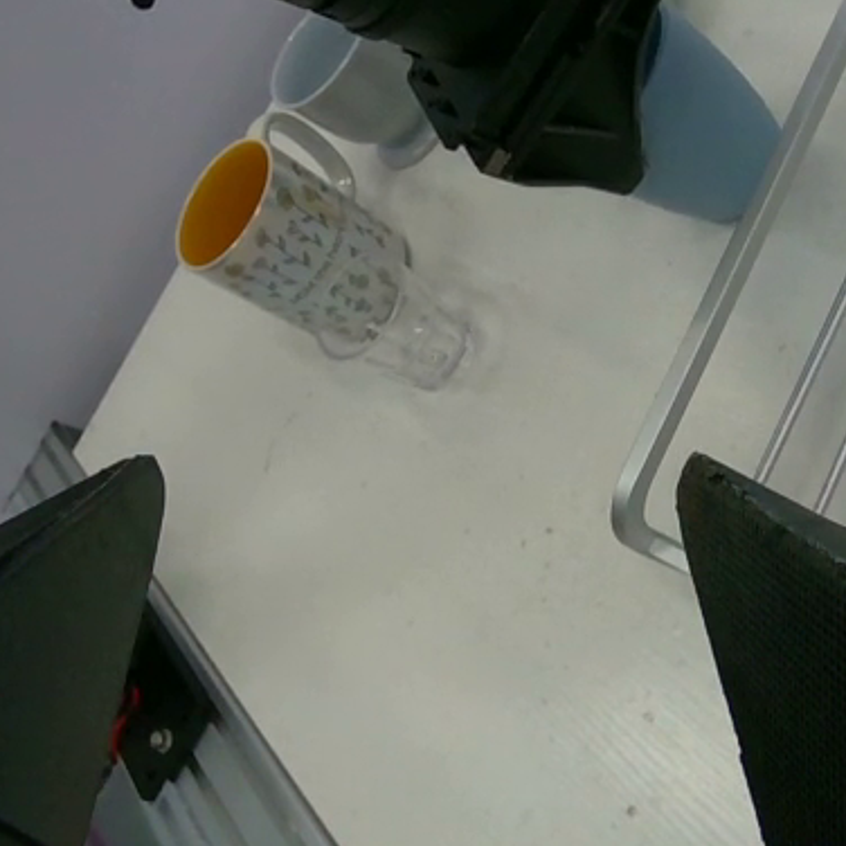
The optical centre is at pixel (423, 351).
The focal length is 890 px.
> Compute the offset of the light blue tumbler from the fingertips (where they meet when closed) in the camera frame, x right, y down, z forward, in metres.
(0.115, -0.107, 0.204)
